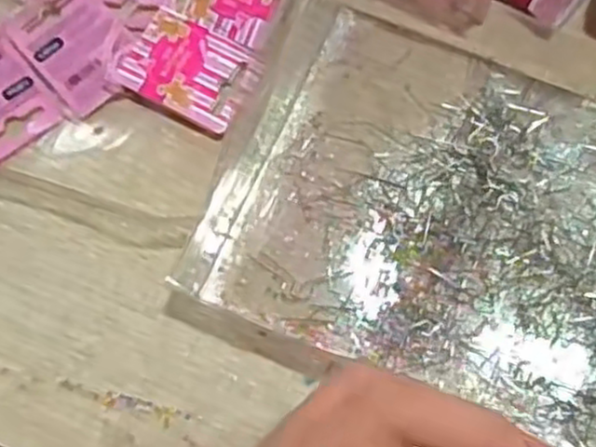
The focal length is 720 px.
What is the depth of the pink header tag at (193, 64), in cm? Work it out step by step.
Opposite edges: (122, 48), (240, 108)
Real span ≈ 6.3 cm
Span in the image = √((240 - 122)² + (108 - 48)²) = 132 px
Depth = focal length · real span / span in the image = 720 · 6.3 / 132 = 34.4 cm
